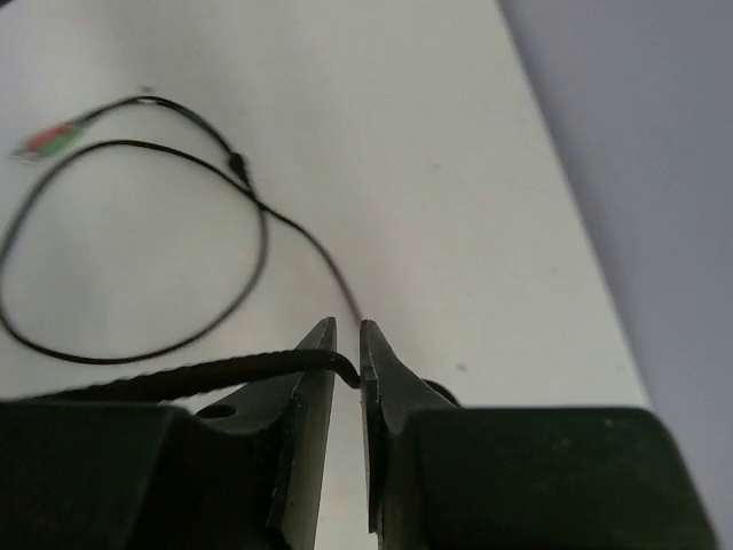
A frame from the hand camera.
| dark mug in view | False |
